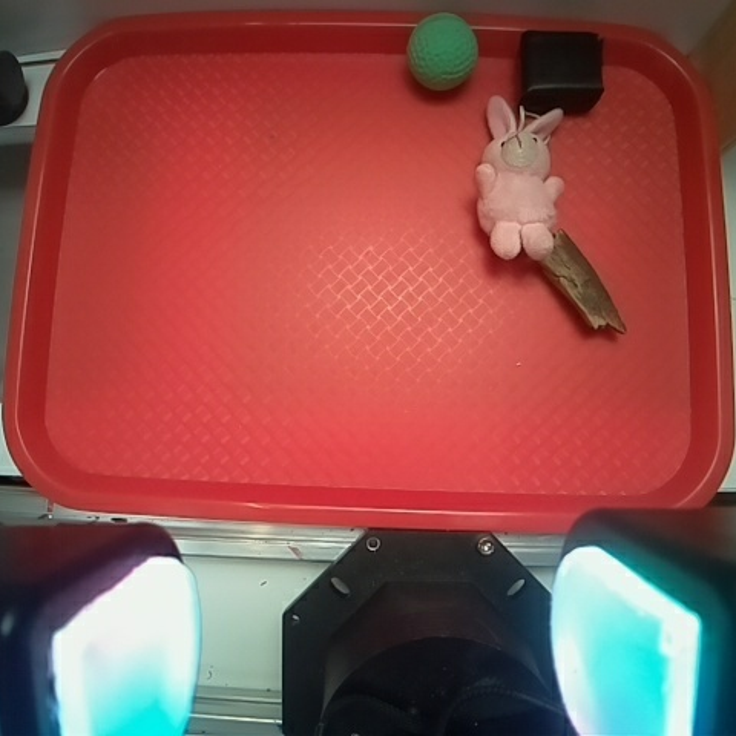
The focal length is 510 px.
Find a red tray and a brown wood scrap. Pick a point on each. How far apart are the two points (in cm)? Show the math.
Red tray: at (244, 338), depth ≈ 29.3 cm
Brown wood scrap: at (584, 282), depth ≈ 27.1 cm
Gap in the image plane ≈ 19.1 cm
Depth gap = 29.3 − 27.1 = 2.2 cm
Distance = √(gap in the image plane² + depth gap²) = √(19.1² + 2.2²) = 19.2 cm
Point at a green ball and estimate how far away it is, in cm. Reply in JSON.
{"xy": [442, 51], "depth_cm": 27.6}
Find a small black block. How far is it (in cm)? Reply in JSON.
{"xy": [563, 69], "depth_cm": 28.0}
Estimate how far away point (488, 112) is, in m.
0.293
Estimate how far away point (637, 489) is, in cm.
27.7
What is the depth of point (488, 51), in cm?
30.4
